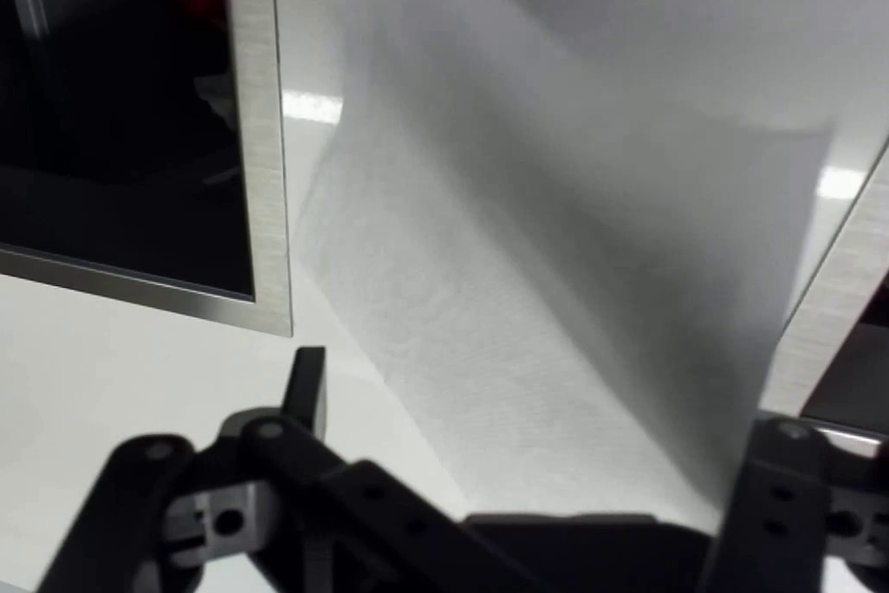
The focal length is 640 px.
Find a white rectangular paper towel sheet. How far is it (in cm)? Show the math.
Pixel: (554, 222)
Endpoints: (306, 204), (781, 322)
Size in pixels = √((781 - 306)² + (322 - 204)²) = 489 px
Real size ≈ 16.9 cm
Depth = focal length × real size / size in pixels = 640 × 16.9 / 489 = 22.1 cm
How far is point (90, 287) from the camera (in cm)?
29.8
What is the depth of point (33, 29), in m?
0.445
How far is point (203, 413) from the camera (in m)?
0.339
